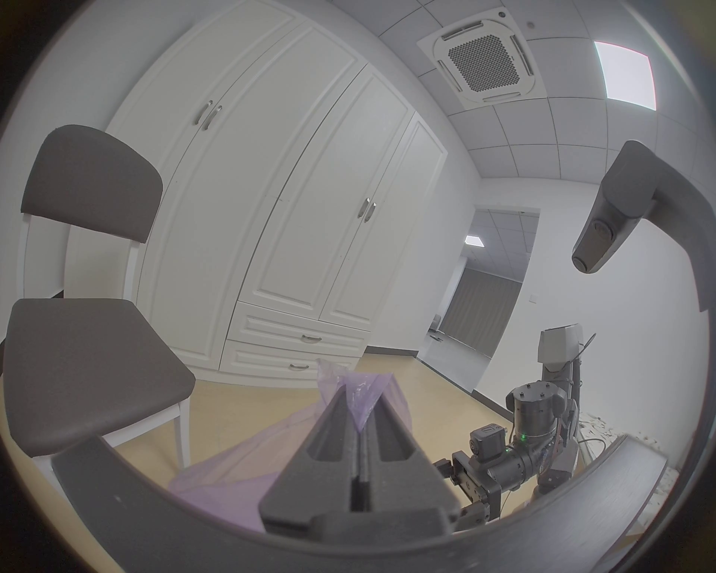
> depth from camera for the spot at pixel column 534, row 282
Approximately 1.68 meters
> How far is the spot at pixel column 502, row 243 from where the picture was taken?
Approximately 3.93 meters
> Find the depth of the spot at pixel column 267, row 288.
Approximately 0.77 meters
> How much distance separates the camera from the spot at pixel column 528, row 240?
Approximately 3.19 meters
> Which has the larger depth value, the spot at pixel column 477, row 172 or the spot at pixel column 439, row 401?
The spot at pixel column 477, row 172
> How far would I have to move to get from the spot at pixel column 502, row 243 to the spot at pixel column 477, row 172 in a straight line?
Approximately 2.45 meters
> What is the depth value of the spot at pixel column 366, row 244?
Approximately 0.98 meters
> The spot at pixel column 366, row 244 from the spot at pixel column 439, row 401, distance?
Approximately 1.53 meters
